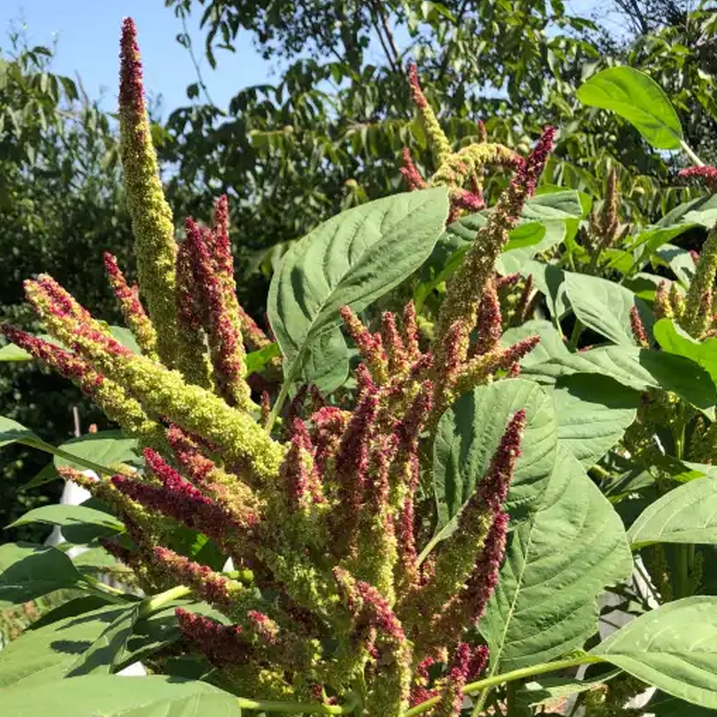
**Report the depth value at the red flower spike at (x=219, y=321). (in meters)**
0.542 meters

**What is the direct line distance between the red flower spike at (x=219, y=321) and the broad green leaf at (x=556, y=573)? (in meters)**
0.198 meters

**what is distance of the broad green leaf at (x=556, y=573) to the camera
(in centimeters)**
60.9 centimeters

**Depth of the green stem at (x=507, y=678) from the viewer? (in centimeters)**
56.6 centimeters

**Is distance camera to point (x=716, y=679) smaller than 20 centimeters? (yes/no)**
No

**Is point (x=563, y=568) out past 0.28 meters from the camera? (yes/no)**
Yes

